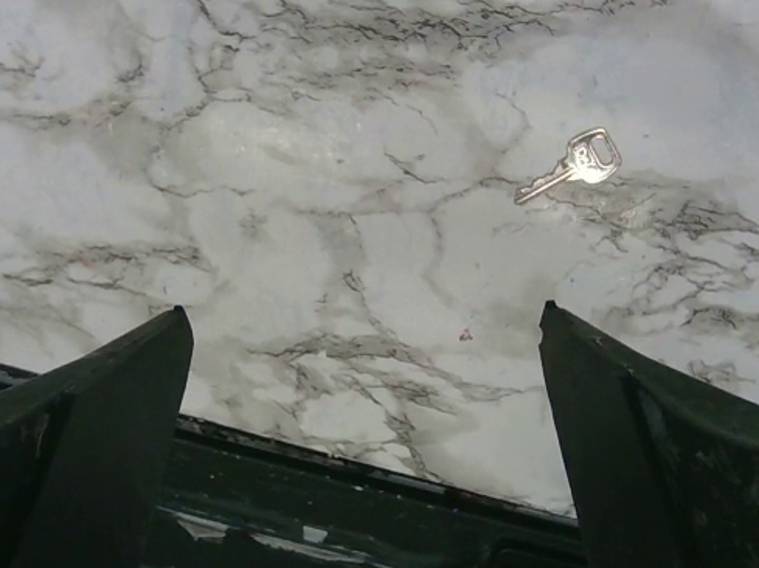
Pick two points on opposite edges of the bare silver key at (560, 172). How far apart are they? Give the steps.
Physical span ≈ 5.3 cm
Endpoints: (514, 195), (616, 145)
Span in pixels = √((616 - 514)² + (195 - 145)²) = 114 px
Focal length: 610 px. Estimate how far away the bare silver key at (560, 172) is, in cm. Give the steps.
Distance = focal length · physical span / span in pixels = 610 · 5.3 / 114 = 28.4 cm
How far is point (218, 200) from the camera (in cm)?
32.3
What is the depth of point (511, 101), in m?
0.28
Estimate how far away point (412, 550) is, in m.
0.41
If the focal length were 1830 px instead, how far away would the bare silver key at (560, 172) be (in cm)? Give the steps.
Distance = focal length · physical span / span in pixels = 1830 · 5.3 / 114 = 85.1 cm
